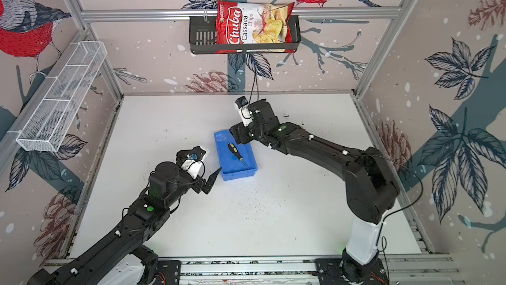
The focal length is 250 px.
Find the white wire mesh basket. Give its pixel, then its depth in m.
(48, 126), 0.717 m
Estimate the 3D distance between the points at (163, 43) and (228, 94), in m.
0.394
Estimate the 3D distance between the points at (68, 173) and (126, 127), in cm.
30.3
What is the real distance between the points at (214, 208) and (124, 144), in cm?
47.4
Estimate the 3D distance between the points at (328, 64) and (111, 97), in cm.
104.8
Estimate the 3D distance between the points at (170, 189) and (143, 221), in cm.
9.0
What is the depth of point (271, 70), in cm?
120.2
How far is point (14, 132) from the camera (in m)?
0.640
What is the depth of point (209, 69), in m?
1.184
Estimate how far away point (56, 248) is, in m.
0.831
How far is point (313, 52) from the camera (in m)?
1.120
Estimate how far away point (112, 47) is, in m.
1.077
